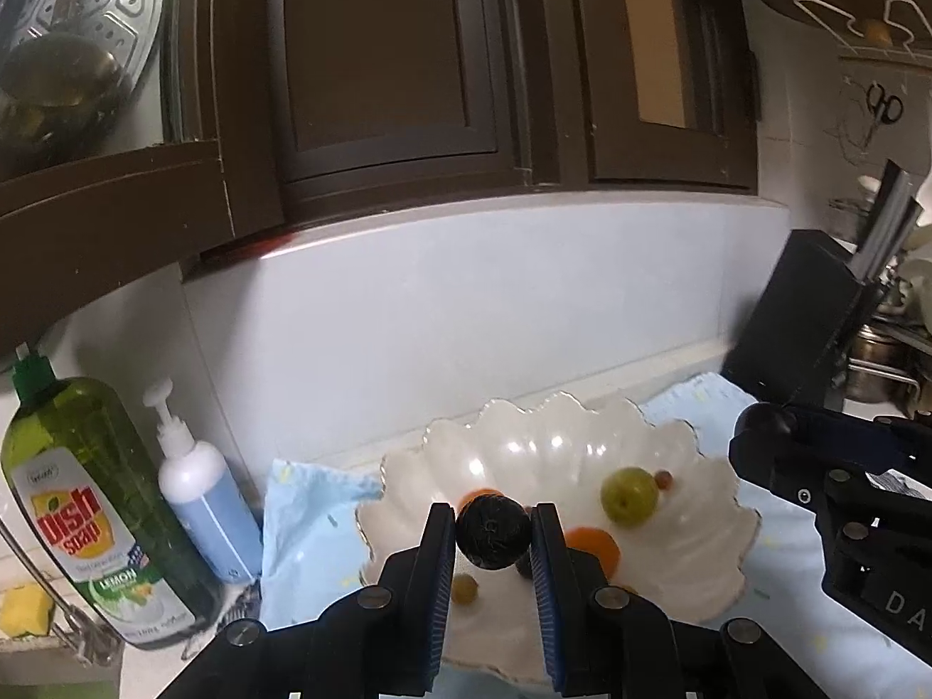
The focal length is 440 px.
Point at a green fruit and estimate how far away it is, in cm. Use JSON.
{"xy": [629, 493], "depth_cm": 32.4}
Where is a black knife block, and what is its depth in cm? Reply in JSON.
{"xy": [790, 353], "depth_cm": 42.1}
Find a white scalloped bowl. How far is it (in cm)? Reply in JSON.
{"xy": [554, 452], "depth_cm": 40.4}
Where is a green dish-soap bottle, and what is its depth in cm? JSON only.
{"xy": [155, 564], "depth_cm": 23.0}
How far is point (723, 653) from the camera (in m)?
0.06
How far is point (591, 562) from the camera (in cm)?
9.5
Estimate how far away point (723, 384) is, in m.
0.47
